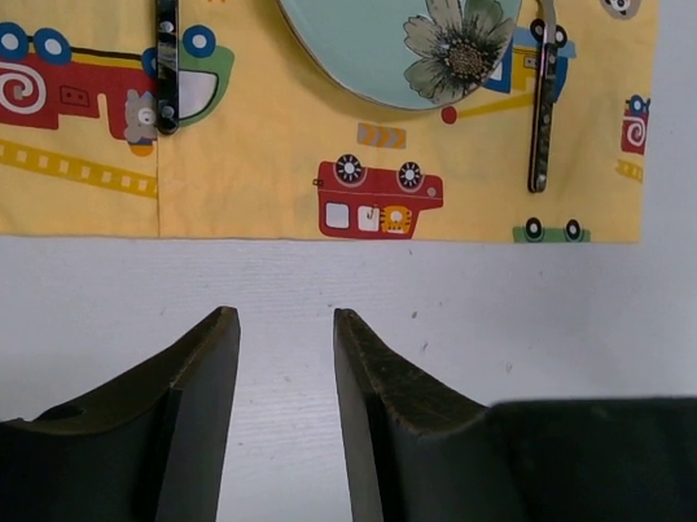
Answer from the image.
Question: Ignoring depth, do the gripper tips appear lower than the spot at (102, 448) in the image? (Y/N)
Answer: N

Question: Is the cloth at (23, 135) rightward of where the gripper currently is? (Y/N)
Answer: N

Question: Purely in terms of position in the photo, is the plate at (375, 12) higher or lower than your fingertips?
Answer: Higher

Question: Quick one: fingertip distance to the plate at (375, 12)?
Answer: About 26.0 cm

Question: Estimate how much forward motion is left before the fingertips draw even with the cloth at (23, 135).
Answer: About 13.5 cm

